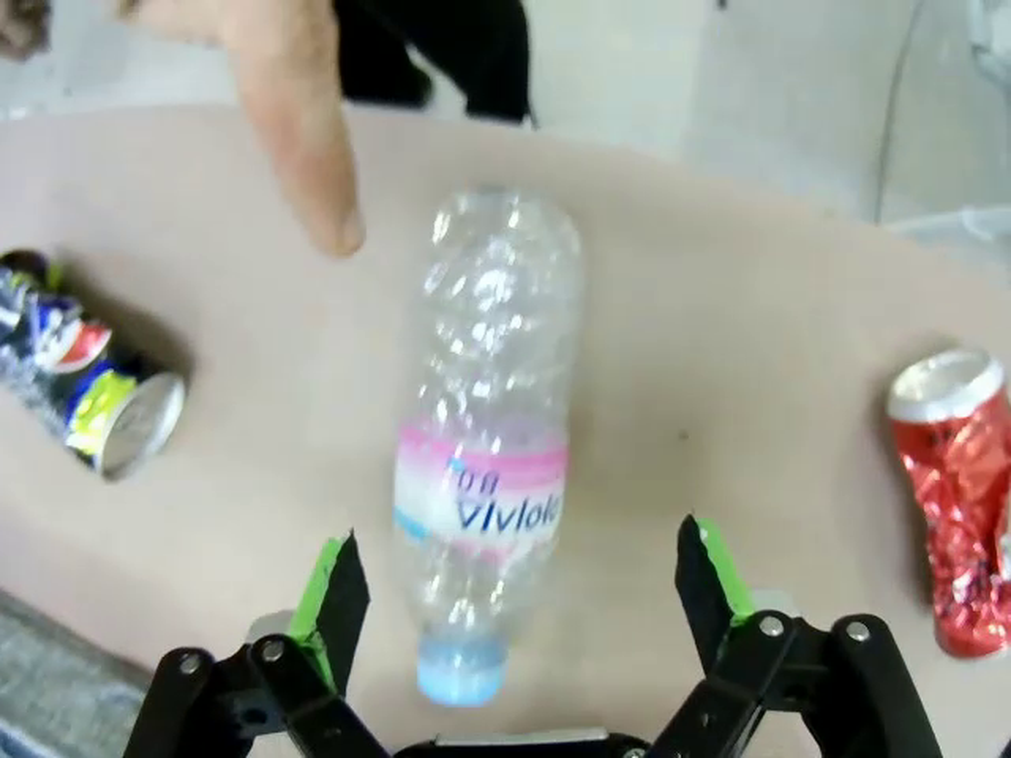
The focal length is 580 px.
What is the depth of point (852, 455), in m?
0.20
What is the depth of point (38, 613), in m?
0.25
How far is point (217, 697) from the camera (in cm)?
8.4
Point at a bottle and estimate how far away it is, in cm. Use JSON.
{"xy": [485, 474], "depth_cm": 15.7}
